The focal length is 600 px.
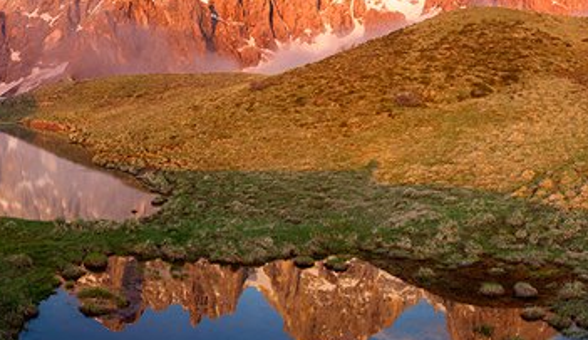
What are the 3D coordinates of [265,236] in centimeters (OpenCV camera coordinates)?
(-180, 386, 3492)

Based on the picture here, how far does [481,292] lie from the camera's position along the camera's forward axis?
29.1 m

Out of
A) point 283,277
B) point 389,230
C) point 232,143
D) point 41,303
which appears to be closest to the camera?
point 41,303

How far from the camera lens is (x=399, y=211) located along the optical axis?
41.4m

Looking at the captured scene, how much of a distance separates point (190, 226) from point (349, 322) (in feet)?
48.2

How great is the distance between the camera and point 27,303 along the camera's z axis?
23.6 metres

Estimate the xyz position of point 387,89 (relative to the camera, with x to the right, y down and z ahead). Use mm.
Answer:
(11510, -10408, 81604)

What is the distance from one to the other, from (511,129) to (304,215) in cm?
2965

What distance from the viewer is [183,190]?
51.2 metres

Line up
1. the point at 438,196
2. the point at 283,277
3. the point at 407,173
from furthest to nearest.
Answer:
1. the point at 407,173
2. the point at 438,196
3. the point at 283,277

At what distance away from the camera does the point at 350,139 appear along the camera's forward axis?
67.7 m

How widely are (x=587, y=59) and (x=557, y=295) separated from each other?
66.7 metres

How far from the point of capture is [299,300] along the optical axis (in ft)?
90.0

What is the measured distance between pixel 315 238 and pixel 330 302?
823 centimetres

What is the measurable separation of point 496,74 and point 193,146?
39238 millimetres

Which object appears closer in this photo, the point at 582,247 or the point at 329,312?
the point at 329,312

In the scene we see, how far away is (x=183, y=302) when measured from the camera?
26306mm

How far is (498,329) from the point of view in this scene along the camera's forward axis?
25396mm

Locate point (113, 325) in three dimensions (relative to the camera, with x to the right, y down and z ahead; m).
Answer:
(-7.21, 6.23, 23.09)

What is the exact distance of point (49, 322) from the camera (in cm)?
2273

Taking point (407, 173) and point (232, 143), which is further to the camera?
point (232, 143)

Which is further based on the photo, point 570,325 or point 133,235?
point 133,235

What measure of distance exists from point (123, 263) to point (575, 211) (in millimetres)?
27122
